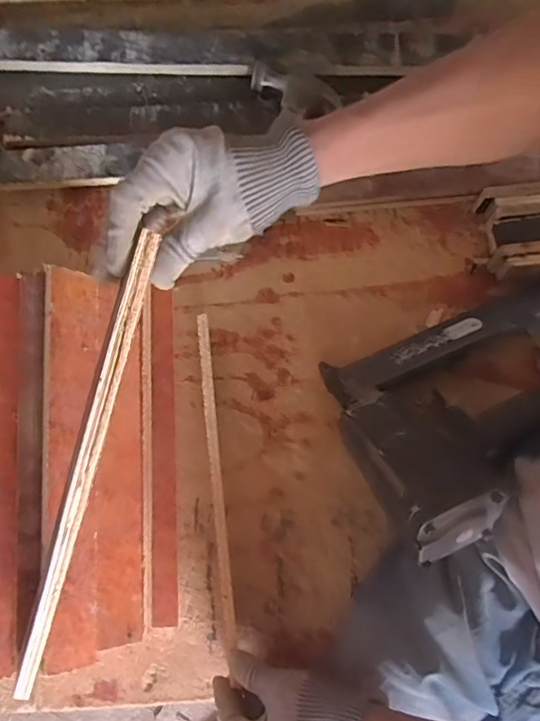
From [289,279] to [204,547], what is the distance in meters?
0.326

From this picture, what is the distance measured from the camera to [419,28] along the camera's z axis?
69.9cm

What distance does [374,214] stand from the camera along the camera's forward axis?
2.124 feet

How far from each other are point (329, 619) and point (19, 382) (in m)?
0.403

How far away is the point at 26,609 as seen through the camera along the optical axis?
0.416m

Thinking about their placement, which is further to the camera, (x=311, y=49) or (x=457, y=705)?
(x=311, y=49)

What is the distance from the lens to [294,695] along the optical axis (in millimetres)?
399

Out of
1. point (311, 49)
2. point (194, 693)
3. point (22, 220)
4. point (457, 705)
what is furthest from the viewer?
point (311, 49)

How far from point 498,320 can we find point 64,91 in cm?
57.4

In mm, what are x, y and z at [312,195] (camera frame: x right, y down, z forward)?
(28, -112, 372)

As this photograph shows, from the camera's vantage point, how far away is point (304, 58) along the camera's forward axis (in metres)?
0.667

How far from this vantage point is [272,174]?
13.79 inches

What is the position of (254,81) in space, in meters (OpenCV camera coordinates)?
(-0.021, -0.325, 0.644)

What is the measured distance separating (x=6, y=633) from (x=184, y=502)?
0.689 ft

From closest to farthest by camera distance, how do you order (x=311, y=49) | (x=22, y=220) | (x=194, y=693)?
(x=194, y=693), (x=22, y=220), (x=311, y=49)

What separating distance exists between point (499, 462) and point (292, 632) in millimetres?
275

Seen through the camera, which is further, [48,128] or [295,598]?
[48,128]

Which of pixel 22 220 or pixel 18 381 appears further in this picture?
pixel 22 220

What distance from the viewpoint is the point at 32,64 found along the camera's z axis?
2.074ft

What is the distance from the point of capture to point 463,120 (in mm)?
362

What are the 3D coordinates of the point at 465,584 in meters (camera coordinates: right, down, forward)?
(0.172, 0.200, 0.437)

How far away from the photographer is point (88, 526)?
455 millimetres
